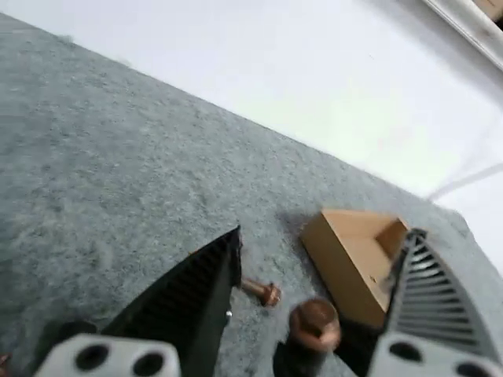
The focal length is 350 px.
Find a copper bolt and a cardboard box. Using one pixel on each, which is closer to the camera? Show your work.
Copper bolt: at (268, 294), depth ≈ 26.9 cm
Cardboard box: at (341, 241), depth ≈ 32.2 cm
Comparison: 26.9 < 32.2
Answer: copper bolt
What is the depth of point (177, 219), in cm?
28.7
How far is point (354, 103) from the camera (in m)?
0.518
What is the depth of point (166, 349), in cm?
7.4
